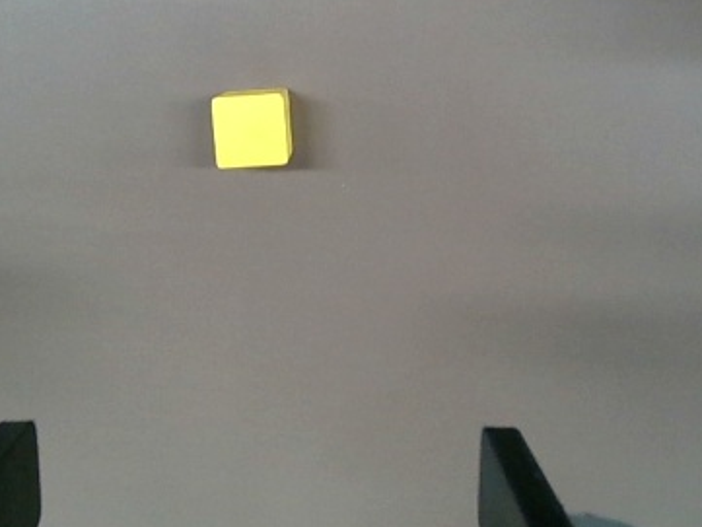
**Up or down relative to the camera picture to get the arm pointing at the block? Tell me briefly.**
Go up to aim at the block.

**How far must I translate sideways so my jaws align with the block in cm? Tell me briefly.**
Looks like 2.8 cm to the left.

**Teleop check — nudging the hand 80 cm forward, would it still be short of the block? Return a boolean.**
False

